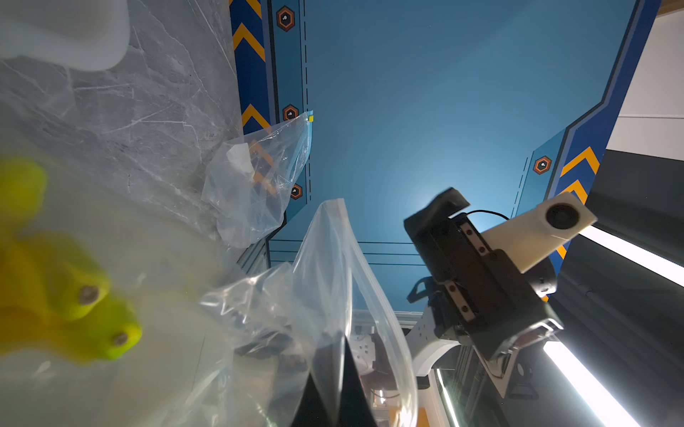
1. From this vantage point, how far off is pixel (333,186)? (Unit: mm)
Around 692 mm.
2. what's the real distance pixel (304,412) to pixel (391,164)
(Unit: mm)
Around 647 mm.
3. Please tell me the depth of pixel (245,83) as seen from the camera. (Unit: mm)
Around 610 mm.
4. Please determine how far apart pixel (245,83) and pixel (273,169) are. (Unit: mm)
Around 269 mm.
5. Give the 3D distance separating pixel (333,186) and pixel (560,211). (Unit: mm)
Around 514 mm.
6. What's the range from the camera to pixel (394,158)? (Unit: mm)
Around 658 mm.
7. Which one's further back, pixel (273,169) or pixel (304,412)?
Pixel (273,169).
8. So which is further, pixel (391,164) or pixel (560,211)?
Pixel (391,164).
